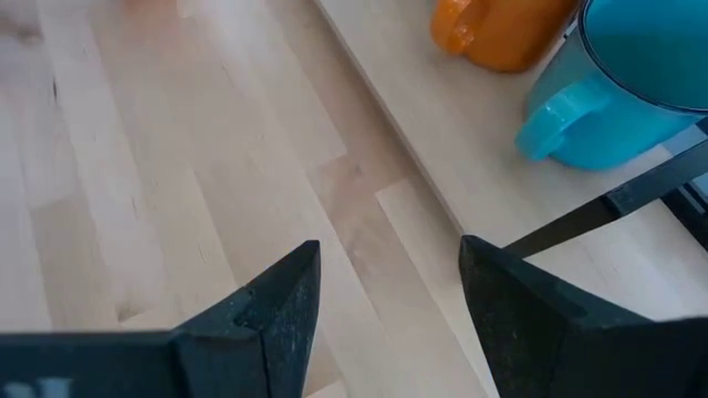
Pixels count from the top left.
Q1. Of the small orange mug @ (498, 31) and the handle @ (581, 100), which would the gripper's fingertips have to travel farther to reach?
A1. The small orange mug.

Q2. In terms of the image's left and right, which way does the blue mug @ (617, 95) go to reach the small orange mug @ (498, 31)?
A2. Left.

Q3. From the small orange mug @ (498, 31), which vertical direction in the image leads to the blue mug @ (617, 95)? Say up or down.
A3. Down.

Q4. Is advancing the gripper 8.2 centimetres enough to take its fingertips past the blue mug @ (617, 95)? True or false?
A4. False.

